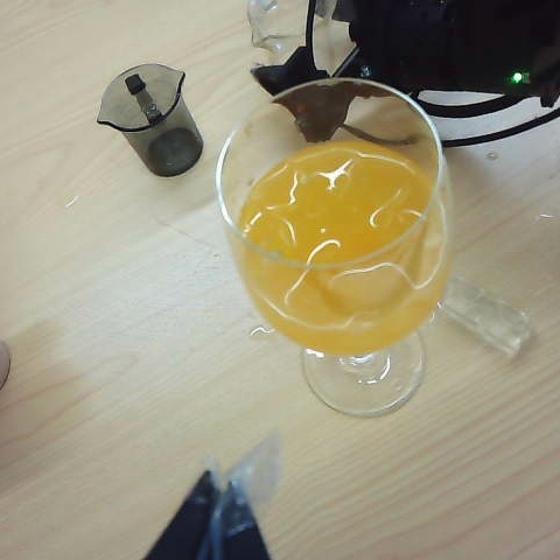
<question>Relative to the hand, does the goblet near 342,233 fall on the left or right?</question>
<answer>Right!</answer>
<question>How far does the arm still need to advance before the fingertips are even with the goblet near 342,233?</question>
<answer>Looks like 10.3 centimeters.</answer>
